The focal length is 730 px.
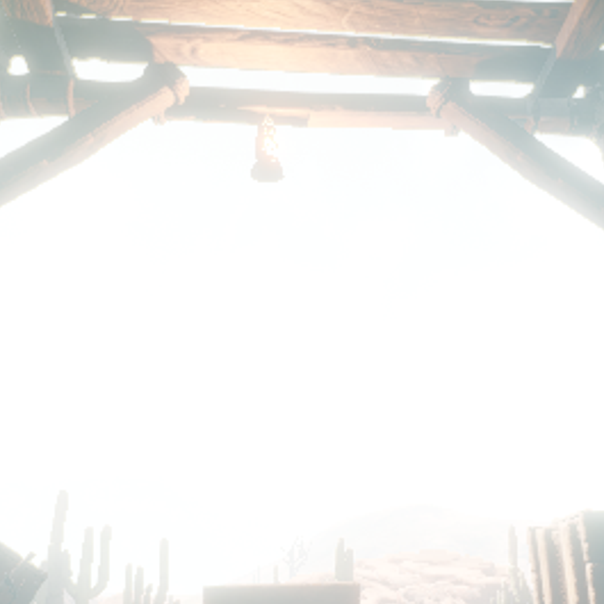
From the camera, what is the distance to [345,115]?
5.66 metres

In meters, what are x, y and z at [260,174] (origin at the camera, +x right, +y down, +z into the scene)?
(-0.28, -0.90, 5.49)

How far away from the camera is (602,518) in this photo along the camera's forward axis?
4.04 m

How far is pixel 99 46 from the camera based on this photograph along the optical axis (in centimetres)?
553

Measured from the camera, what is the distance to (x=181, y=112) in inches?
223

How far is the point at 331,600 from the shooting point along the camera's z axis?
17.6ft

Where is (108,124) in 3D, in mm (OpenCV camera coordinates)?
(-1303, -1182, 5230)

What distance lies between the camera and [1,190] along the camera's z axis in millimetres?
4978

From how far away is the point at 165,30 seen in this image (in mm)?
5438

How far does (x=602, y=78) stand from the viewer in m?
5.75

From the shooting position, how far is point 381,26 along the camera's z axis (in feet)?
17.5

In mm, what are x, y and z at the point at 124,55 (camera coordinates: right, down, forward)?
(-1271, -1756, 5616)

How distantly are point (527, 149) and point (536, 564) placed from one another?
2.91 m
